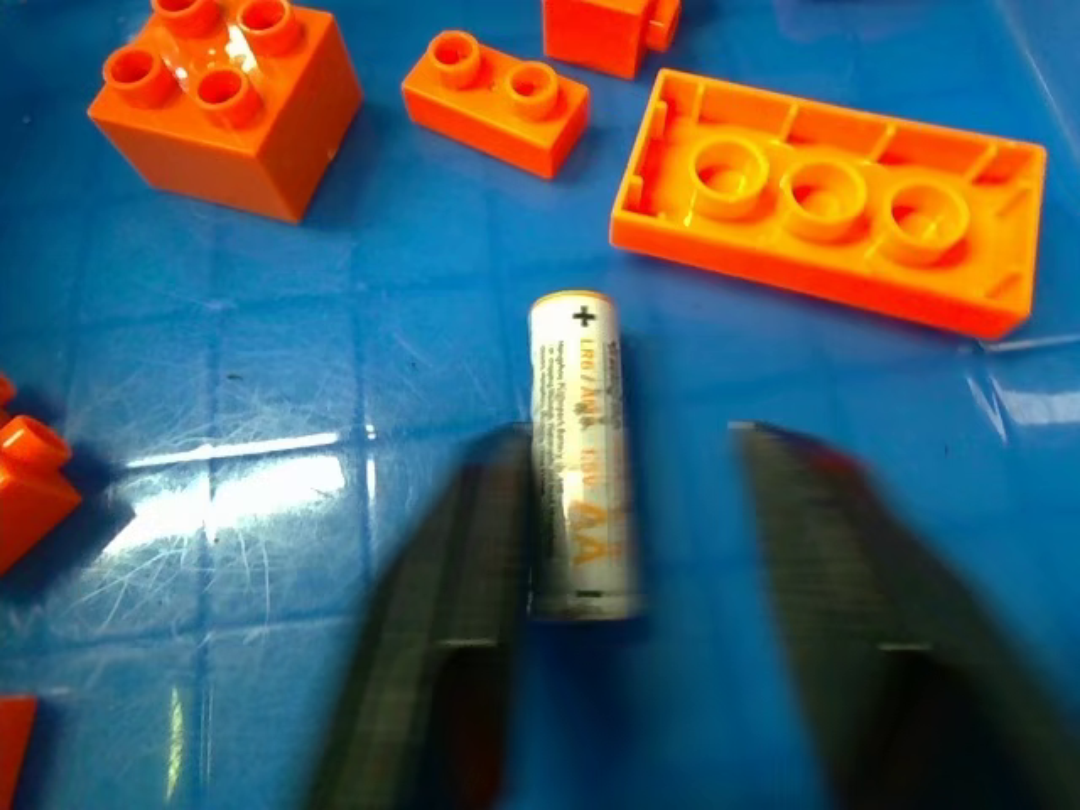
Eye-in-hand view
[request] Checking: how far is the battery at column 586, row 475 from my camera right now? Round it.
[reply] Approximately 9 cm.
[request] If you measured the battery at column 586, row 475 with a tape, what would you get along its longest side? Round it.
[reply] Around 5 cm, longest side.
